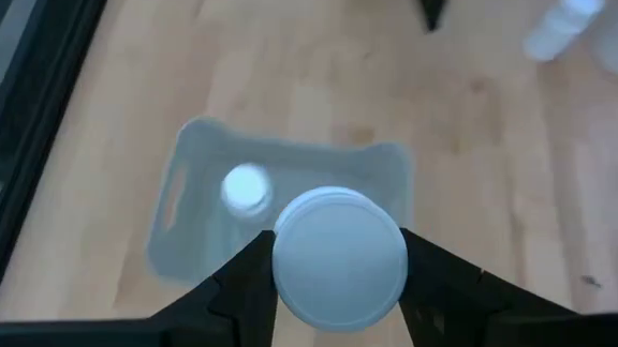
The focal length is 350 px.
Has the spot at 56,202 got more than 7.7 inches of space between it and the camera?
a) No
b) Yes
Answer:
b) Yes
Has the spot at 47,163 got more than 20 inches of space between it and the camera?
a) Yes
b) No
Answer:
b) No
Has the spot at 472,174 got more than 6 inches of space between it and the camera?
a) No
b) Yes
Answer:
b) Yes
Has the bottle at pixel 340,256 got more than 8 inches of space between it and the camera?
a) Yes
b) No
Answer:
b) No
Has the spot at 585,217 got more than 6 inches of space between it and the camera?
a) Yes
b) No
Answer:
a) Yes
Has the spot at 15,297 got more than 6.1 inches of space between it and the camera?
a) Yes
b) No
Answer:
a) Yes
